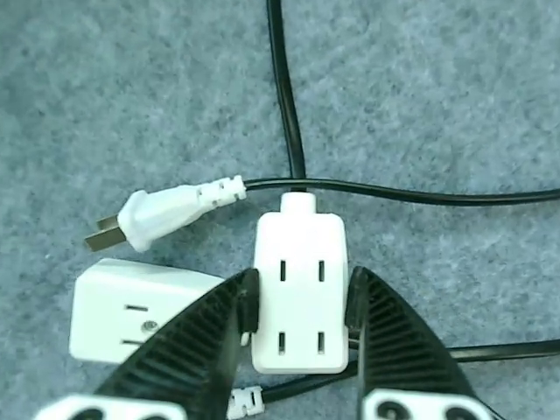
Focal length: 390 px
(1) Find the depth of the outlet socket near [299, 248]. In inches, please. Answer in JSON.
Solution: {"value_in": 4.8}
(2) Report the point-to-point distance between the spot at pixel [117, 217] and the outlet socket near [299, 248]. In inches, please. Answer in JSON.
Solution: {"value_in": 2.4}
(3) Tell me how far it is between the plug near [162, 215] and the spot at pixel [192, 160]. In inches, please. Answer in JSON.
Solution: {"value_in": 0.9}
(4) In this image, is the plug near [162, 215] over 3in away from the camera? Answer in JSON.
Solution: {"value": true}
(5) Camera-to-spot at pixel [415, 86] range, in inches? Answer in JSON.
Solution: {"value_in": 5.4}
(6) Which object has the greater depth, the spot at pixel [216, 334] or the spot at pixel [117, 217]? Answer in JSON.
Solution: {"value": "spot at pixel [117, 217]"}
